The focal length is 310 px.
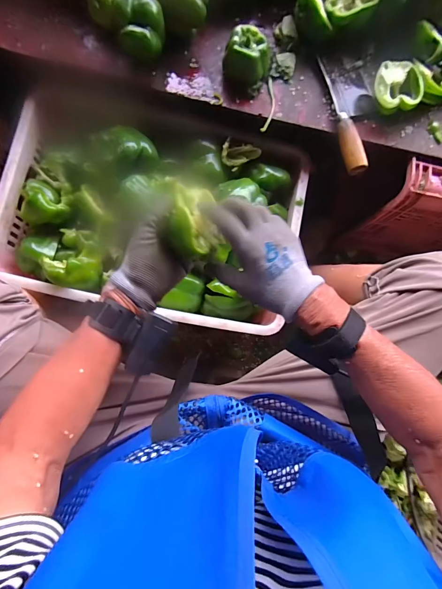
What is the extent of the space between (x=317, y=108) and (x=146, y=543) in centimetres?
62.2

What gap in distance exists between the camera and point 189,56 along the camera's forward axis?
535 millimetres

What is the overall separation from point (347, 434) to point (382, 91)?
1.762 ft

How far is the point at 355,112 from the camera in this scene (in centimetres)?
55.0

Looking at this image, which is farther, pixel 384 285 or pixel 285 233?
pixel 384 285

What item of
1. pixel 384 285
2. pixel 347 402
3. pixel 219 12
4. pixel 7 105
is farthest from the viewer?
pixel 7 105

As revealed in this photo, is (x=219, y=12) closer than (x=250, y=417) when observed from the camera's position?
No

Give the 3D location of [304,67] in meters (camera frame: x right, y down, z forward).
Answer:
(0.148, -0.402, 0.549)

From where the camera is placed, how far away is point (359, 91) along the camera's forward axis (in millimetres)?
554

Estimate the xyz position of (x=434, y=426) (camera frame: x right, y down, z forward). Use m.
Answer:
(0.202, 0.125, 0.295)

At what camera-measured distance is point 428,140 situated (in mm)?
544

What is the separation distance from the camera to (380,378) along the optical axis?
321mm

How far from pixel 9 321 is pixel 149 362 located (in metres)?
0.185

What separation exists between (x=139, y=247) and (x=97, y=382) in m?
0.154

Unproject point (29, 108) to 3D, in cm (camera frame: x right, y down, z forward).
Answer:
(-34.5, -33.6, 56.0)

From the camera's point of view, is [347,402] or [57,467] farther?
[347,402]

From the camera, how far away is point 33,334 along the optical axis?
38.9 cm

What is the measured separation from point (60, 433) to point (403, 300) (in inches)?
18.36

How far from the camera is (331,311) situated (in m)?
0.325

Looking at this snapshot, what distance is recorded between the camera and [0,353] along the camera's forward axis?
1.144ft

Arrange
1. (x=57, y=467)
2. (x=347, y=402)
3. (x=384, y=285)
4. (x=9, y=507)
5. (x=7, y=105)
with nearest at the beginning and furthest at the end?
1. (x=9, y=507)
2. (x=57, y=467)
3. (x=347, y=402)
4. (x=384, y=285)
5. (x=7, y=105)

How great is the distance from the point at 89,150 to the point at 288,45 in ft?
1.267

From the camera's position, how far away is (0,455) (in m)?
0.273
